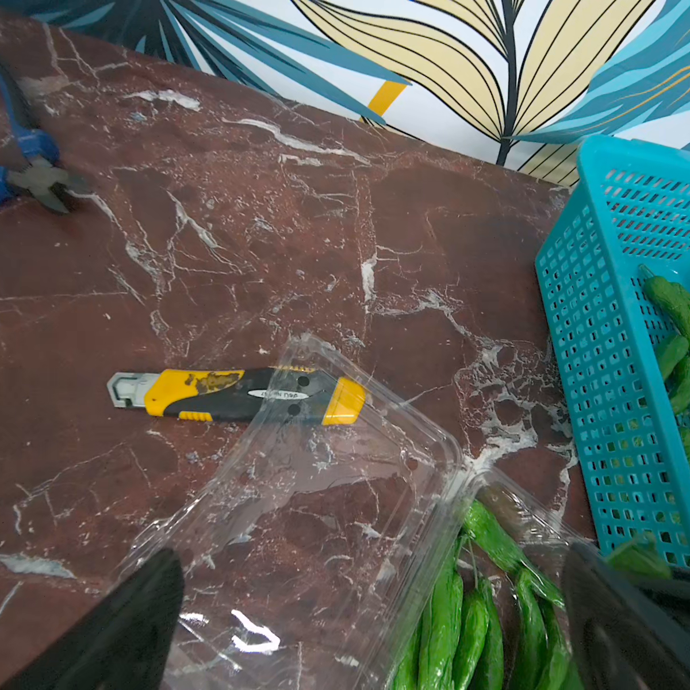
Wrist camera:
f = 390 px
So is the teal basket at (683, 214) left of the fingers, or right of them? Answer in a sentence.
Compared with the jaws, the teal basket at (683, 214) is off to the right.
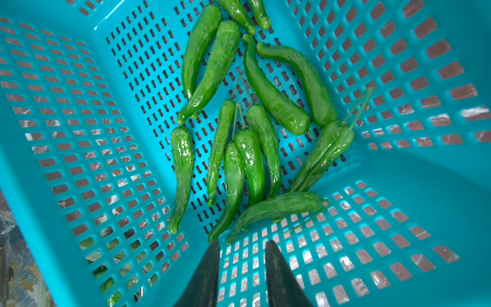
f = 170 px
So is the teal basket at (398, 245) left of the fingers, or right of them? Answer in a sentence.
Compared with the jaws, the teal basket at (398, 245) is off to the right.
